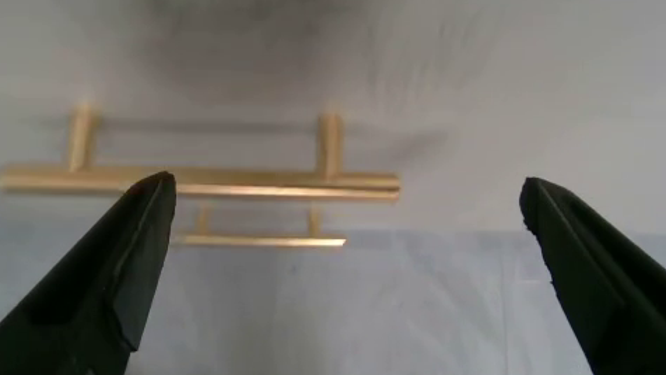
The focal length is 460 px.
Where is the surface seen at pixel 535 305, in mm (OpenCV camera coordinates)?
(255, 150, 579)

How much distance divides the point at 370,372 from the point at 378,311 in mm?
74

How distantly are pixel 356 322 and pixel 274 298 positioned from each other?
0.342ft

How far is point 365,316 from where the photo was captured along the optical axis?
1.840 ft

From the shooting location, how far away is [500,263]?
589mm

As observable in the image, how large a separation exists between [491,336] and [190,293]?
37.7cm

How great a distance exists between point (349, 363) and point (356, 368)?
0.035ft

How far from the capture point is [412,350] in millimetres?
555

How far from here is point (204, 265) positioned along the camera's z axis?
567mm

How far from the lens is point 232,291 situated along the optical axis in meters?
0.560

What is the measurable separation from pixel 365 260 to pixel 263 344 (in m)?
0.162

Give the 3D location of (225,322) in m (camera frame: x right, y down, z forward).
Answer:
(-0.132, 0.166, 0.551)

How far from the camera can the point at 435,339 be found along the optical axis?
0.560m

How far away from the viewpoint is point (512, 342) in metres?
0.566

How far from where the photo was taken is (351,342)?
553mm

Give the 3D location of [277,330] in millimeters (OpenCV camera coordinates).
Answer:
(-68, 176, 551)

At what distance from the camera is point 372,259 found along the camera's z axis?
0.577 m
